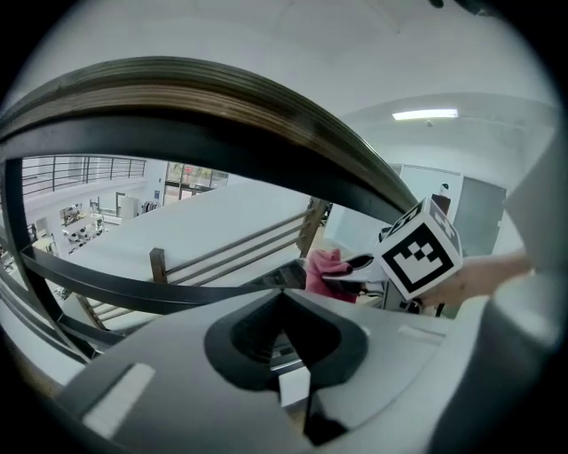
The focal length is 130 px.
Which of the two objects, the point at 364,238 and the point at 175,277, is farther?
the point at 364,238

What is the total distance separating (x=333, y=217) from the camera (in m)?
3.284

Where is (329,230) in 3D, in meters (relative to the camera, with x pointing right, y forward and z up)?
(1.245, 3.380, -0.132)

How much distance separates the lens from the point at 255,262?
172.1 cm

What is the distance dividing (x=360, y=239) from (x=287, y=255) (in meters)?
2.011

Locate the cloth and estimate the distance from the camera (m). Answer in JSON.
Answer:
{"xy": [326, 271], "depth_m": 0.207}

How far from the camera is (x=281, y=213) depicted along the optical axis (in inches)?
65.48

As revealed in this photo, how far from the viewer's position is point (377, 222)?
8.430ft

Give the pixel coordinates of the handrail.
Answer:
(221, 97)

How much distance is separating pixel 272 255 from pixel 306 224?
0.631m

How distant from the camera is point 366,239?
2.714 metres

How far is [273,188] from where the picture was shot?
1534 mm

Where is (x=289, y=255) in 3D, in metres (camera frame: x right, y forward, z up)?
(0.115, 1.891, -0.428)

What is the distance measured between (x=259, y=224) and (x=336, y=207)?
92.74 inches

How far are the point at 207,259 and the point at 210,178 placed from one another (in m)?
5.881

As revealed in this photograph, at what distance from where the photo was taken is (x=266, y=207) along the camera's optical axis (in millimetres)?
1573

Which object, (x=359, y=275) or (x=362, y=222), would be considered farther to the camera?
(x=362, y=222)

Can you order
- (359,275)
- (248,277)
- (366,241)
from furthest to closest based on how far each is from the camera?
1. (366,241)
2. (248,277)
3. (359,275)

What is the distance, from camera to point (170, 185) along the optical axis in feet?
17.461
